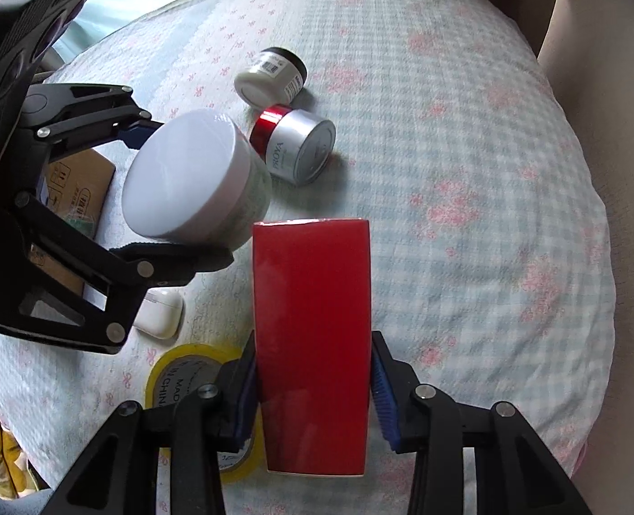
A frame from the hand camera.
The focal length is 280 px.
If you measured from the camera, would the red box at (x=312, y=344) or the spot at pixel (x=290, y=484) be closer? The red box at (x=312, y=344).
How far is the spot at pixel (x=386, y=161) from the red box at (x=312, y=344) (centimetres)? Around 16.9cm.
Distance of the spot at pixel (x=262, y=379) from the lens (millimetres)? Around 93mm.
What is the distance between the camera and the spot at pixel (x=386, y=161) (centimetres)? Around 21.0cm.
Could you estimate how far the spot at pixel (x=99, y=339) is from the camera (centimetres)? Around 7.5cm.
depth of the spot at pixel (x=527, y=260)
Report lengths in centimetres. Around 17.2cm.
